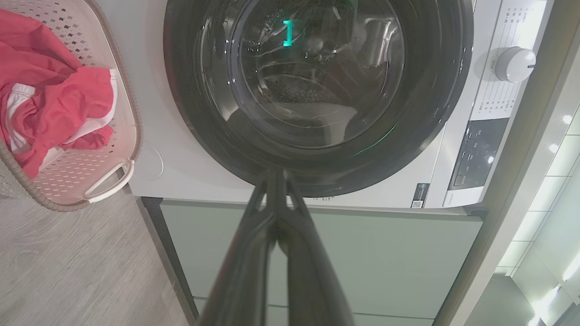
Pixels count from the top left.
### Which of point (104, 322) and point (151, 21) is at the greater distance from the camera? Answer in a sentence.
Point (104, 322) is deeper.

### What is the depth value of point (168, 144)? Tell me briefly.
About 57.0 cm from the camera.

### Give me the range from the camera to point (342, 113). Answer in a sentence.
It's 50.4 cm away.

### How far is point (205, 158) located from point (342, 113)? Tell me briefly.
About 31.1 cm apart.

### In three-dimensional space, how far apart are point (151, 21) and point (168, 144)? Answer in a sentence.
I get 24.5 cm.

